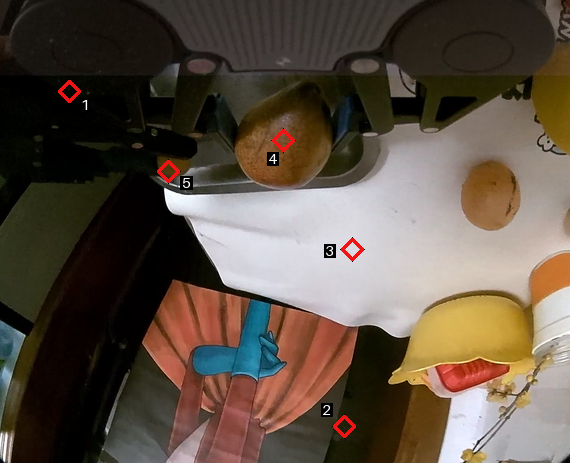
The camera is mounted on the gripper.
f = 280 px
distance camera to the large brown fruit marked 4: 11 cm
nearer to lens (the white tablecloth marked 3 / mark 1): Mark 1
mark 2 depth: 52 cm
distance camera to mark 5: 19 cm
